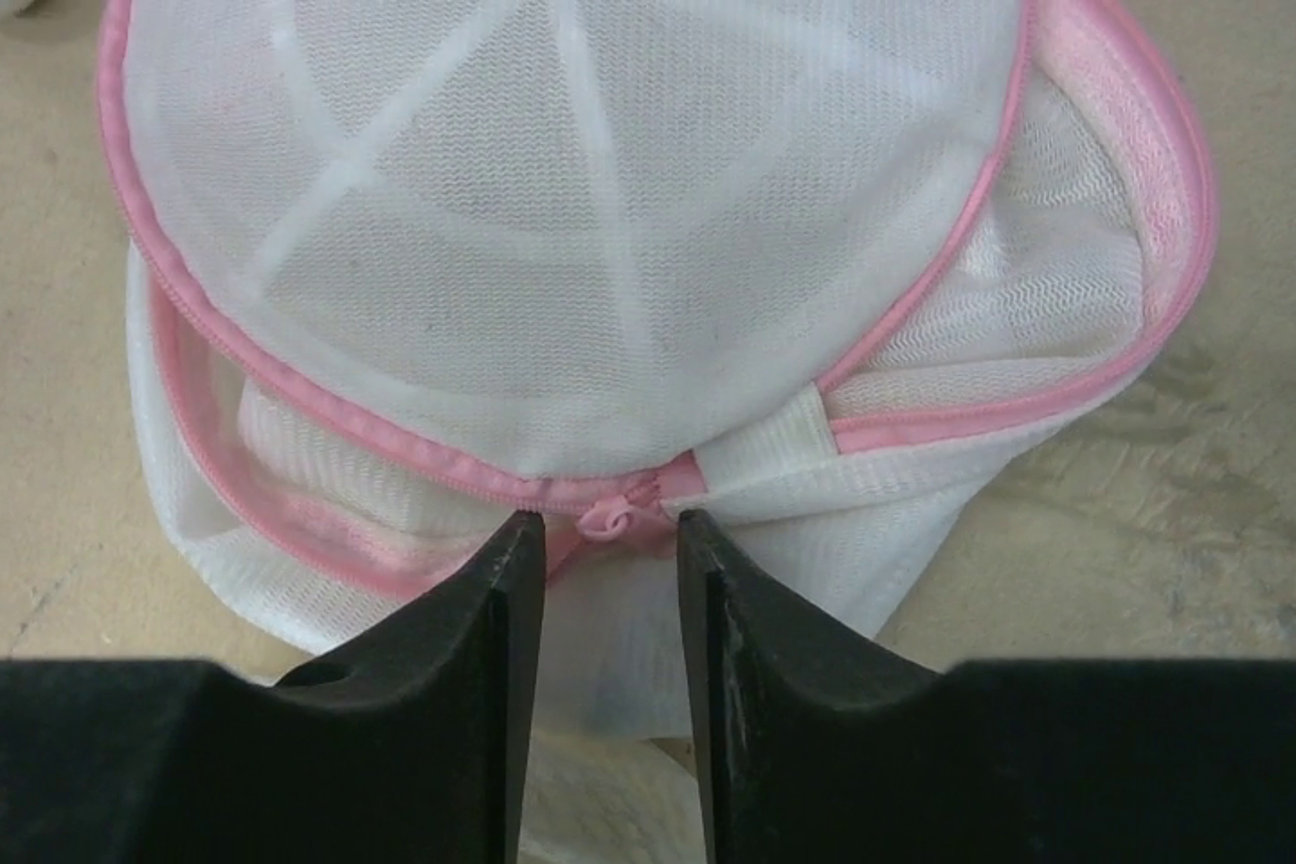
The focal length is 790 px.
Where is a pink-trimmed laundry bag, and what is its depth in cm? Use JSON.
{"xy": [600, 261], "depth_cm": 11.7}
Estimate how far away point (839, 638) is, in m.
0.086
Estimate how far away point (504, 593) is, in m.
0.102
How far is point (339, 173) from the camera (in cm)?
11.6
